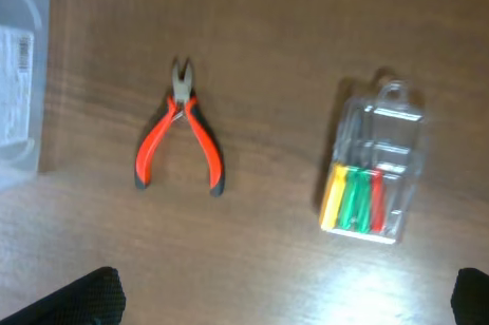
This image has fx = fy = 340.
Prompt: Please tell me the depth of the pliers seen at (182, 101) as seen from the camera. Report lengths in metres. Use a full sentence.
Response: Measured from the camera, the pliers seen at (182, 101) is 0.276 m away.

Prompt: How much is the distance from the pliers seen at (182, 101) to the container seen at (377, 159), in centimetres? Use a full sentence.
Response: The real-world distance between the pliers seen at (182, 101) and the container seen at (377, 159) is approximately 16.6 cm.

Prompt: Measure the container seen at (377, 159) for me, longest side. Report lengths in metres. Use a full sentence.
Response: The object referred to as the container seen at (377, 159) is roughly 0.131 m long.

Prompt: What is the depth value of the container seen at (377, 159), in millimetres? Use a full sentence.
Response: In this image, the depth of the container seen at (377, 159) is roughly 284 mm.

